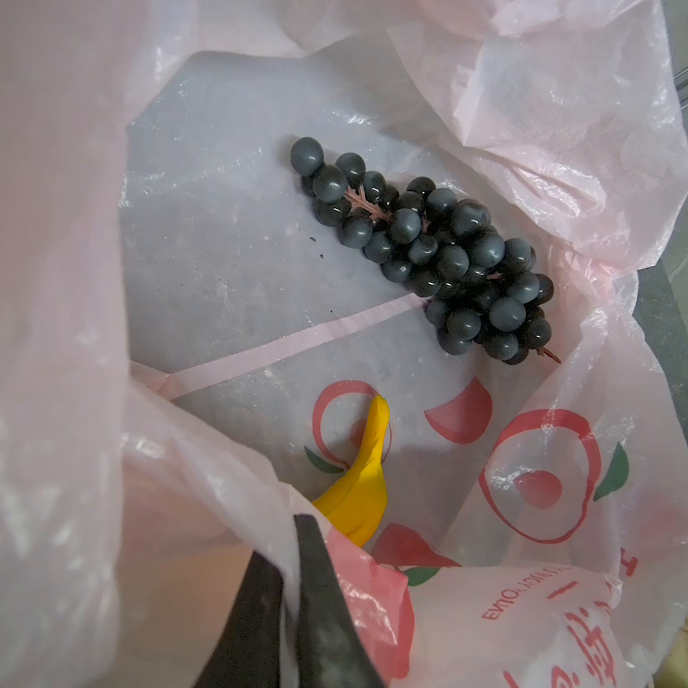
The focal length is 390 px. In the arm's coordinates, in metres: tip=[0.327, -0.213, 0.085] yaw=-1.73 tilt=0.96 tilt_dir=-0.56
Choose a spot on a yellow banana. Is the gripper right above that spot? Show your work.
Yellow banana: at (362, 482)
Spot straight below the gripper: (195, 537)
Gap right in the image ≈ 0.070 m
Gap up in the image ≈ 0.018 m
Image right, in the arm's axes = (cos(yaw), sin(yaw)) = (cos(-1.73), sin(-1.73)) = (-0.159, -0.987)
Image up, in the arm's axes = (-sin(yaw), cos(yaw)) = (0.987, -0.159)
Move = gap right · image right + gap up · image up = 0.070 · (-0.159, -0.987) + 0.018 · (0.987, -0.159) = (0.007, -0.072) m
Target = tip + move = (0.327, -0.213) + (0.007, -0.072) = (0.334, -0.285) m
Distance to move = √(0.007² + (-0.072)²) = 0.072 m
Lined up (within 0.02 m)? 0.072 ≥ 0.02, so no
